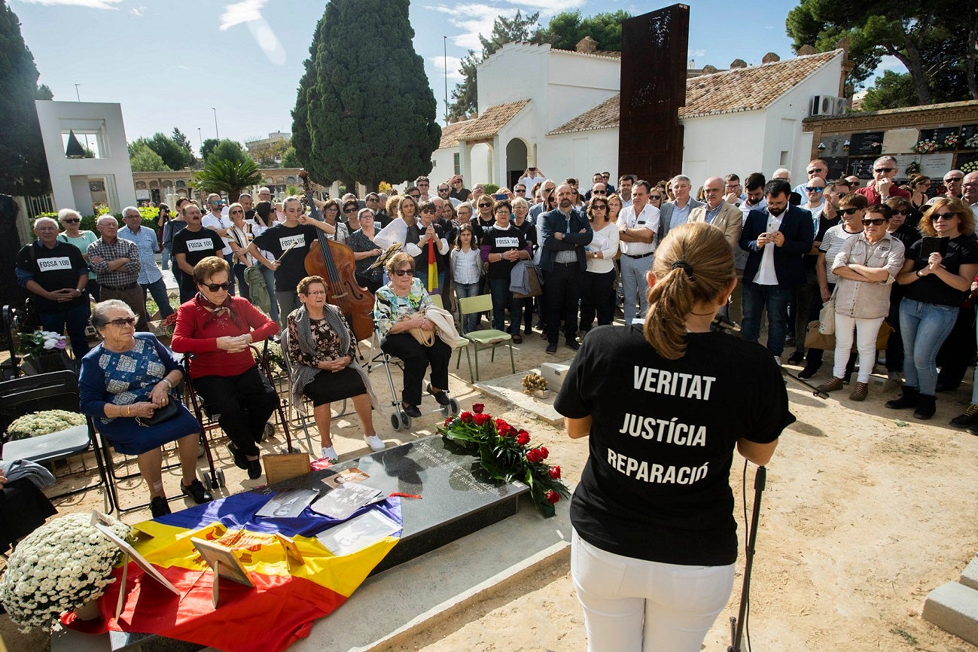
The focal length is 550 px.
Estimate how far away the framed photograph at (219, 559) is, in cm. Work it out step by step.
Opposite edges: (197, 538), (250, 586)
True size ≈ 36.3 cm
Apparent size = √((250 - 197)² + (586 - 538)²) = 72 px
Distance = focal length · true size / apparent size = 550 · 36.3 / 72 = 277.3 cm
